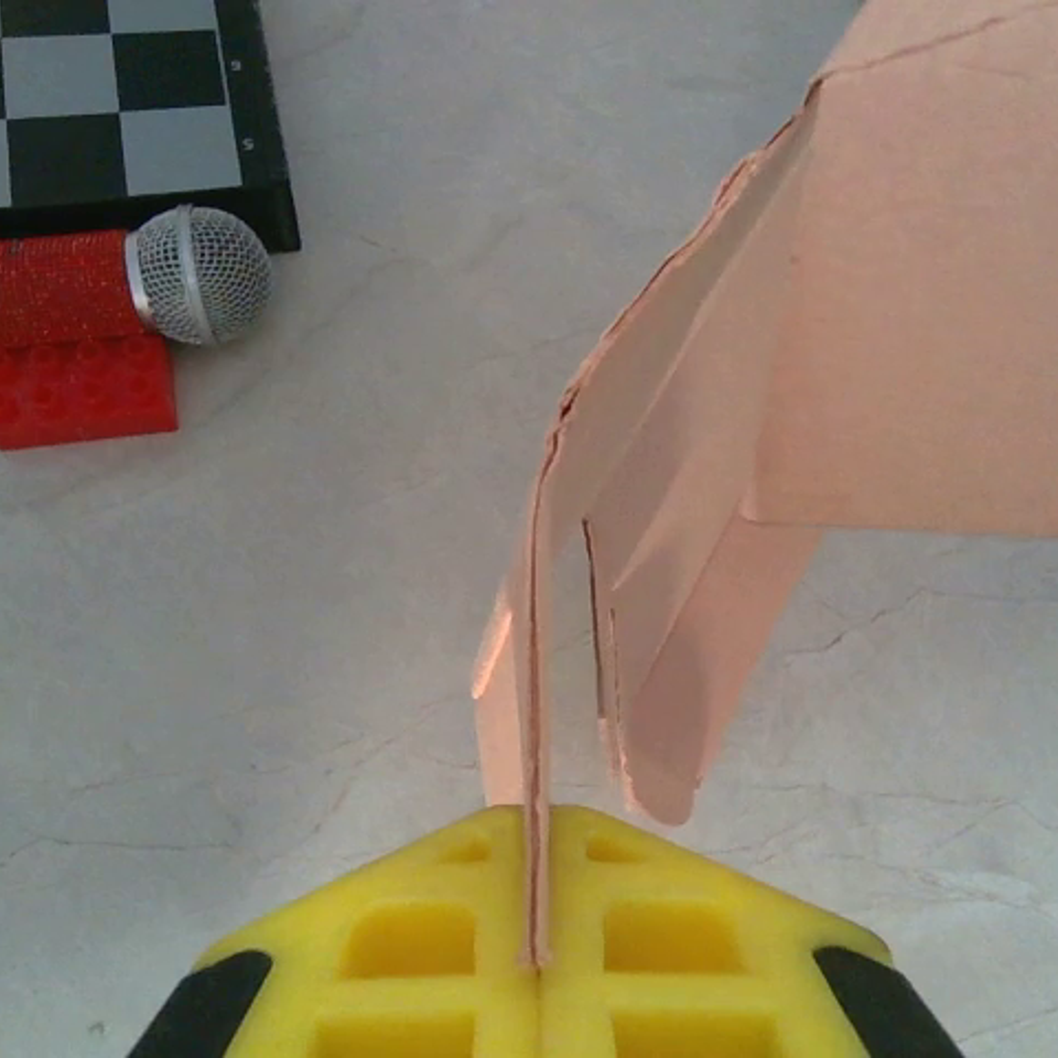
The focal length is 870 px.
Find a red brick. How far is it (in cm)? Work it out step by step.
Position in the image: (78, 397)
Edge pixels: (70, 343), (81, 442)
Span in the image = √((81 - 70)² + (442 - 343)²) = 100 px
True span ≈ 3.6 cm
Depth = focal length × true span / span in the image = 870 × 3.6 / 100 = 31.3 cm
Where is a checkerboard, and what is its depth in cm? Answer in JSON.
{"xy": [38, 111], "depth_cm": 32.2}
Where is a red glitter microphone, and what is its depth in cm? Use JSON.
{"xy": [192, 270], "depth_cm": 30.0}
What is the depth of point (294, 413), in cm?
33.9
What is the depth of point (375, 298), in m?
0.362
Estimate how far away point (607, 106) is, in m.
0.417
